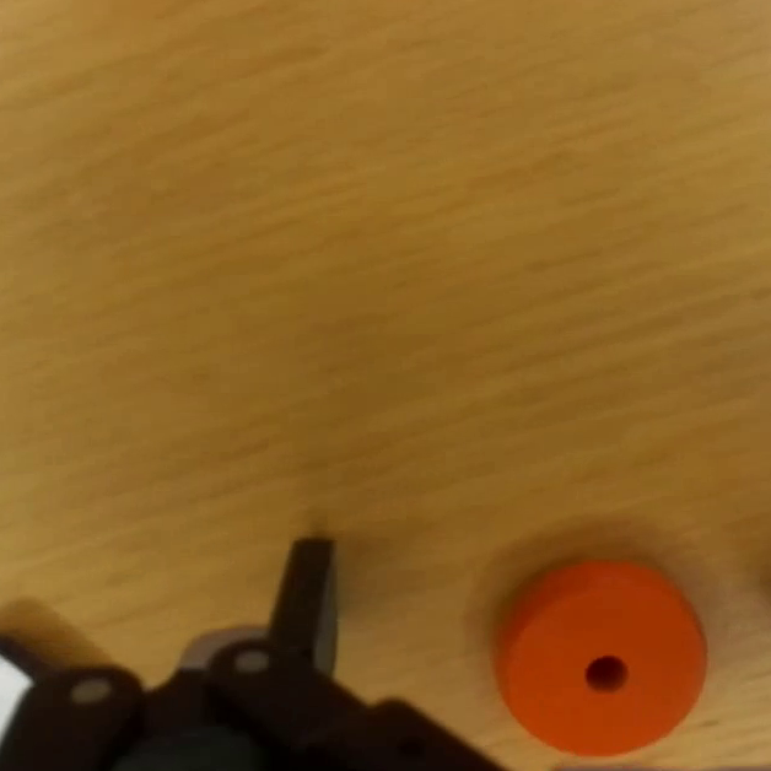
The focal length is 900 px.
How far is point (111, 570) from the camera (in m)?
0.162
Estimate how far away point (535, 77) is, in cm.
13.7
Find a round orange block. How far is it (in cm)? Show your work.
Position in the image: (599, 664)
Edge pixels: (496, 658), (706, 658)
Size in pixels = 706 − 496 = 210 px
Physical size ≈ 3.7 cm
Distance = focal length × physical size / size in pixels = 900 × 3.7 / 210 = 15.9 cm
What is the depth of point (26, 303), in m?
0.147
